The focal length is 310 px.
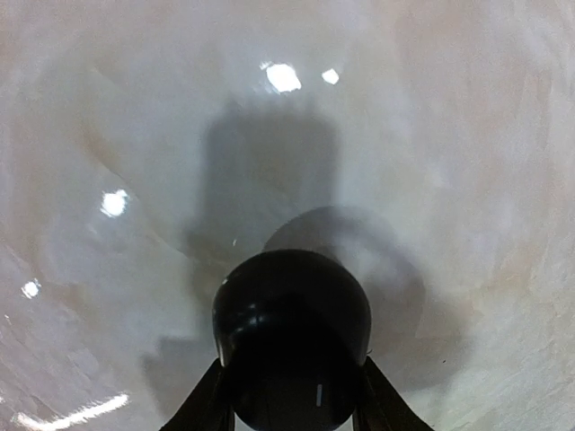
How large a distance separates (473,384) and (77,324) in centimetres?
18.2

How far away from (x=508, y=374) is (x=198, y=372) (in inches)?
6.09

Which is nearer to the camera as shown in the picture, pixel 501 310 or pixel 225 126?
pixel 225 126

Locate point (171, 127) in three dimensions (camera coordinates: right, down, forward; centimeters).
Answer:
(-3.3, -2.5, 8.1)

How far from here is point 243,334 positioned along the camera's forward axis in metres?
0.071

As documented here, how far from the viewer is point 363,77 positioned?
7.9 centimetres

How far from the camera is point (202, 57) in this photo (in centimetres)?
7.6

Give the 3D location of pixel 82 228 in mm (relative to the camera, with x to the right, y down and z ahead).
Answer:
(-70, 5, 87)

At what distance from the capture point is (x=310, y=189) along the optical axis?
3.44 inches

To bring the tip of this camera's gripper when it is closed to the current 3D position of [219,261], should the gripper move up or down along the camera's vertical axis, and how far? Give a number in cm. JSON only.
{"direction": "up", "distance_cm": 3.8}

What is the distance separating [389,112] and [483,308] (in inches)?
3.41

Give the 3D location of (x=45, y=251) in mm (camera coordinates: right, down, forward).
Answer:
(-91, 14, 89)

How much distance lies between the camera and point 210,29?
7.3 centimetres

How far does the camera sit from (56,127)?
78 millimetres

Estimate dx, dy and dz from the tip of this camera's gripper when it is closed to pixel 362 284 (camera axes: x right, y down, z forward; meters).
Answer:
(0.023, -0.030, 0.003)

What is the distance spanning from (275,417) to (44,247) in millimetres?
100

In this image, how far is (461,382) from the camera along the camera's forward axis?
115 millimetres

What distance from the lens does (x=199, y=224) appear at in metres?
0.089

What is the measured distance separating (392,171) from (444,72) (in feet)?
0.119

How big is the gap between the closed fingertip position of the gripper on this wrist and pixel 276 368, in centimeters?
2.6

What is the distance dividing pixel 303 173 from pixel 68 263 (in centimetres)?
8.9

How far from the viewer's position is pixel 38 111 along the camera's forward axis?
7.6 centimetres

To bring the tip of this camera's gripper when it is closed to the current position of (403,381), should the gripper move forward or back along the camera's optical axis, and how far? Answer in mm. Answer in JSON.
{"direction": "forward", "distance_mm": 18}

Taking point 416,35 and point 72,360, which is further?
point 72,360
